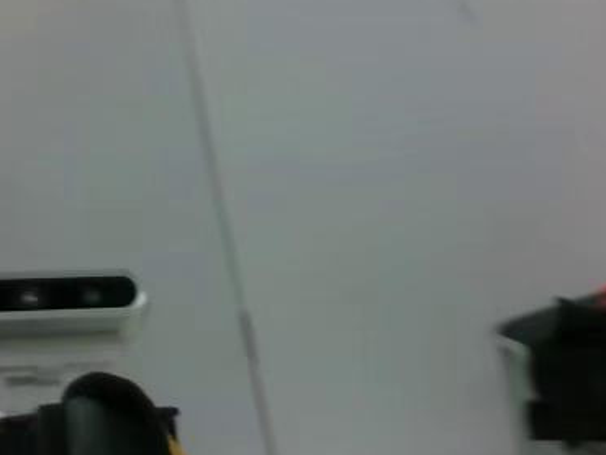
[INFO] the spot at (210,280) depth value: 32.7 inches
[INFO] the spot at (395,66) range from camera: 33.3 inches
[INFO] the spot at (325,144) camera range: 33.1 inches
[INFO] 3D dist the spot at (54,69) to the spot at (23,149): 2.6 inches
